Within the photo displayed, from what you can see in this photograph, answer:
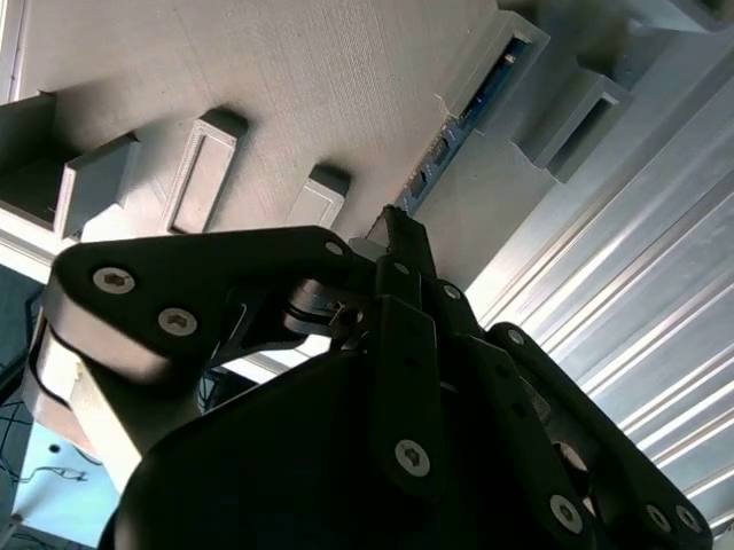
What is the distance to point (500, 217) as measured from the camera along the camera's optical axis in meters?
0.198

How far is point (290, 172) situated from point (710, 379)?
0.247 meters

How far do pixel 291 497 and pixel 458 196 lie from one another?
6.10 inches

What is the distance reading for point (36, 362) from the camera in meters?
0.084

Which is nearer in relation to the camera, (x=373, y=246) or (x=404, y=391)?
(x=404, y=391)

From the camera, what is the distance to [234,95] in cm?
17.7

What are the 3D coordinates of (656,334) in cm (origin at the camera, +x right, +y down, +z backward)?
(14.9, 3.2, -23.0)

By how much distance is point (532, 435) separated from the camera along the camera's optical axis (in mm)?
82

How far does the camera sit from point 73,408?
0.261 feet

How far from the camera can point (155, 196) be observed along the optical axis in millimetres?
202

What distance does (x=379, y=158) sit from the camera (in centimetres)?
18.7

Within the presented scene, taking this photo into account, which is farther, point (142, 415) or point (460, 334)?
point (460, 334)

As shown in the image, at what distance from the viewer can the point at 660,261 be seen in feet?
0.685

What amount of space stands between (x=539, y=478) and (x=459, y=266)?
14.5cm

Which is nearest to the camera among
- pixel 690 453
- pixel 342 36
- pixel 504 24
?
pixel 504 24

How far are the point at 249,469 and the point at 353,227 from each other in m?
0.150

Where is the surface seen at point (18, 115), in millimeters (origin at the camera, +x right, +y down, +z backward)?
(-128, -58, -166)

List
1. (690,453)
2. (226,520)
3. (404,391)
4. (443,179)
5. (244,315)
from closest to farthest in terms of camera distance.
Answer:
(226,520)
(404,391)
(244,315)
(443,179)
(690,453)

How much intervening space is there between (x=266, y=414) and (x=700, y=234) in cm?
21.4

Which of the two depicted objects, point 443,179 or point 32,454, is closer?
point 443,179

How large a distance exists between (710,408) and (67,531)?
7.781 ft

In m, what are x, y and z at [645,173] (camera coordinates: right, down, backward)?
(0.117, -0.041, -0.188)

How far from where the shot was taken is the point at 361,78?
0.561 feet
